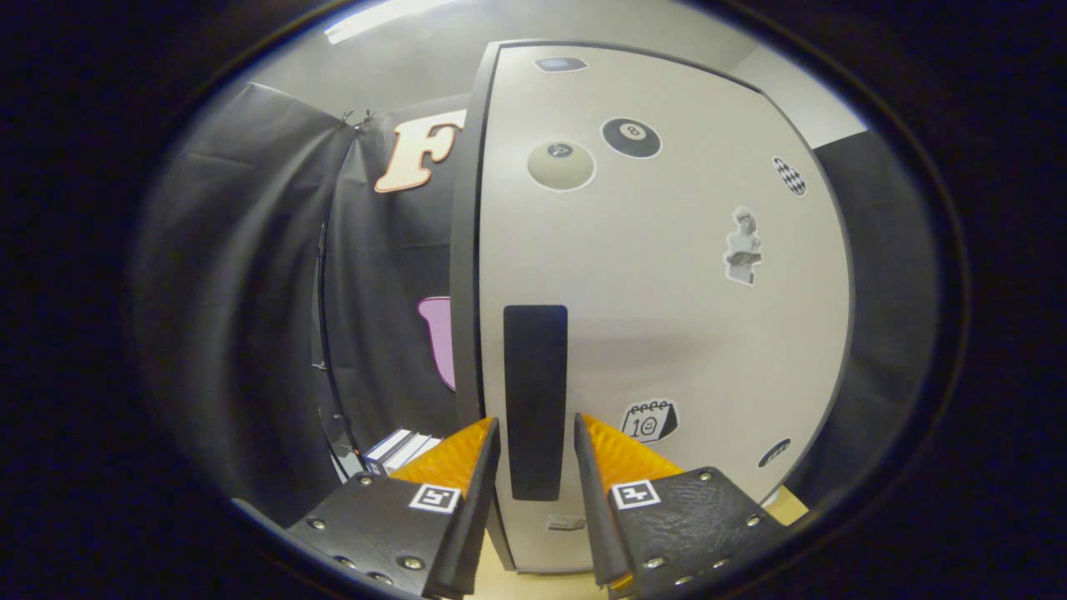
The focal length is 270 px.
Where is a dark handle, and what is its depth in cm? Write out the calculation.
Location: (535, 399)
Edges: (505, 403), (565, 403)
Size in the image = 565 - 505 = 60 px
Real size ≈ 3.4 cm
Depth = focal length * real size / size in the image = 270 * 3.4 / 60 = 15.3 cm
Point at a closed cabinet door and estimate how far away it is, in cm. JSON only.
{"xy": [667, 333], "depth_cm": 15.0}
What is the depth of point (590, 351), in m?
0.151
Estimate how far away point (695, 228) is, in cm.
14.6
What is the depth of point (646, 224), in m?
0.147
